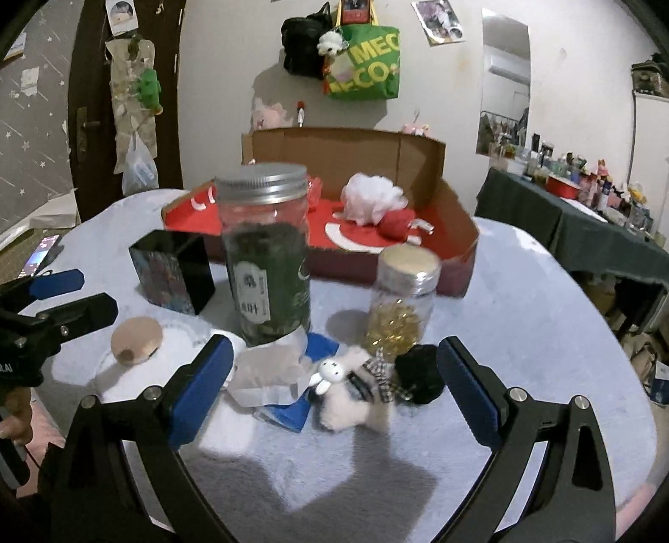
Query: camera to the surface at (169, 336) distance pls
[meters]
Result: Roughly 0.188 meters from the viewpoint.
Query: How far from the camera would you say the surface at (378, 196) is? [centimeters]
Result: Estimated at 36.1 centimeters.
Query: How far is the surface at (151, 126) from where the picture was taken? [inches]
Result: 39.6 inches.
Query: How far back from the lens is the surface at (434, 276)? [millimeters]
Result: Close to 151 millimeters.
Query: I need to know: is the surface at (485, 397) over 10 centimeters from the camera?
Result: no
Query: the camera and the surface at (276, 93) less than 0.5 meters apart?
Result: no
